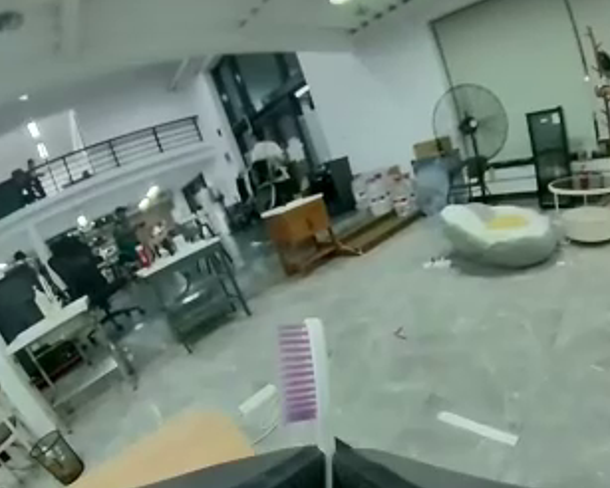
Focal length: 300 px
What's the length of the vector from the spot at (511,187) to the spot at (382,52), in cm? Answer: Approximately 259.7 cm.
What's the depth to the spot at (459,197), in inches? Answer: It's roughly 142.1 in from the lens.
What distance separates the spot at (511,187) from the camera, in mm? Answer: 3362 mm from the camera.
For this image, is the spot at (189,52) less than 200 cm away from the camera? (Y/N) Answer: N
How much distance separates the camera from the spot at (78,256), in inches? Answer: Maybe 116.1 in.
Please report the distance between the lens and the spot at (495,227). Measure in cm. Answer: Somewhere near 213.5 cm.
